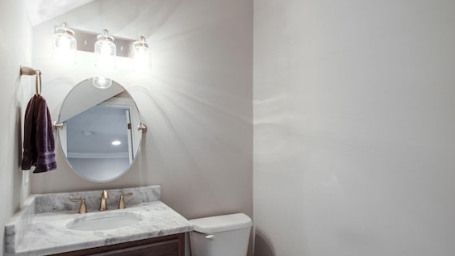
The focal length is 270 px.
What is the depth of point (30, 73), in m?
1.227
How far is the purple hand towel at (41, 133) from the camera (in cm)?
122.9
